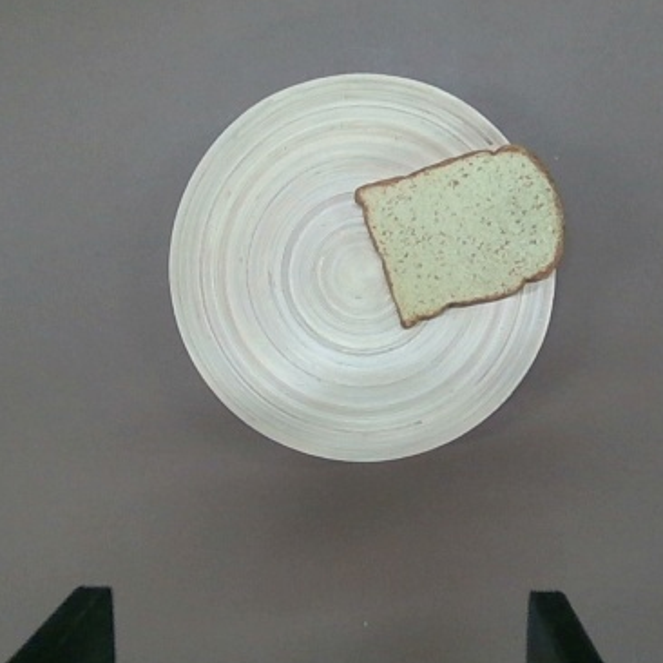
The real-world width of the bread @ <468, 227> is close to 14 cm.
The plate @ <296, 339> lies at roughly 58 cm from the camera.
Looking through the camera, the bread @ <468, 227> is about 53 cm away.
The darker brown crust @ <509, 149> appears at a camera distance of 51 cm.
